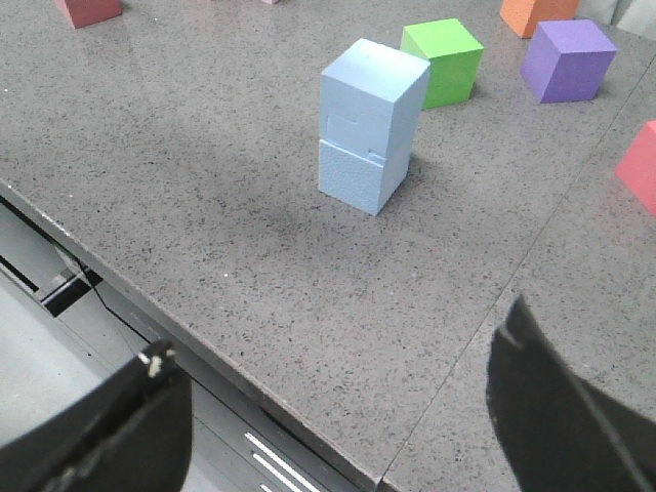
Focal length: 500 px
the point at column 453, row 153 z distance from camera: 49.1cm
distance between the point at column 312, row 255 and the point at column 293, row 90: 22.1cm
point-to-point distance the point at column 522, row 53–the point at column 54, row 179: 52.4cm
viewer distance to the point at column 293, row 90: 54.6cm
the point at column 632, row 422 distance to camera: 7.6cm
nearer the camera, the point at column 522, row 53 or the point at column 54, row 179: The point at column 54, row 179
